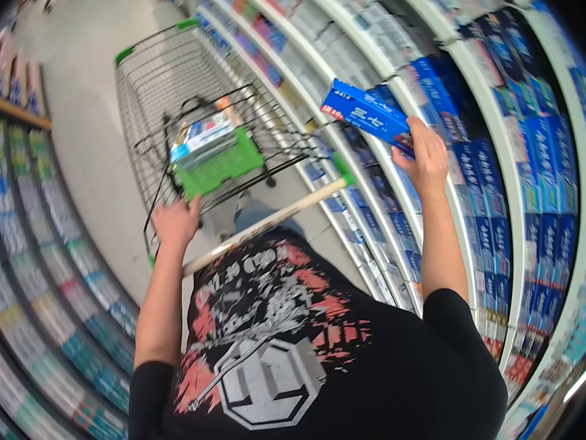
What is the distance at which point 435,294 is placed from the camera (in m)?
0.312

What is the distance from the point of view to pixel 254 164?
0.697 m

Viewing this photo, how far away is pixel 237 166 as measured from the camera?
26.62 inches

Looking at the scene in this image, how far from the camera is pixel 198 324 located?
0.297m

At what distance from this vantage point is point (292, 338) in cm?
22.4

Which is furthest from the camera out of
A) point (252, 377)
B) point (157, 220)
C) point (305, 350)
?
point (157, 220)

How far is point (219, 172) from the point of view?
0.660 m

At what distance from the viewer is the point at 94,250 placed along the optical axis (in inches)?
38.84

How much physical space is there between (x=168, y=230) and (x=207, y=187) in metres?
0.265

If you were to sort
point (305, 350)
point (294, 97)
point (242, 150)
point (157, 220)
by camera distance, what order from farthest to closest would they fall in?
point (294, 97), point (242, 150), point (157, 220), point (305, 350)

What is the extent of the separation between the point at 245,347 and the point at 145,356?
222 millimetres

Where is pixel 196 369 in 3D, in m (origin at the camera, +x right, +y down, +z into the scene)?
(-0.106, 0.166, 0.194)

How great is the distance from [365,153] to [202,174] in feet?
1.990

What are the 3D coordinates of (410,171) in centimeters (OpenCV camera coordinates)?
(21.6, -9.0, 36.6)

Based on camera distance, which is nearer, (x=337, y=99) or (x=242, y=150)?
(x=337, y=99)

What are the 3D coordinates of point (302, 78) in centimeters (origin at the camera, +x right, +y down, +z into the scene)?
(4.7, -58.4, 80.3)

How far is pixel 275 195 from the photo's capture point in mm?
1302

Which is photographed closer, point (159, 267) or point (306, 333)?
point (306, 333)

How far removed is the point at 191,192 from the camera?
0.634 meters

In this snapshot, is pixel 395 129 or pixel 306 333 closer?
pixel 306 333

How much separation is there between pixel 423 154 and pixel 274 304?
0.333 metres

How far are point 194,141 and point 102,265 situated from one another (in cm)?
113.9

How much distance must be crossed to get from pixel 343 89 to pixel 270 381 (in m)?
0.402
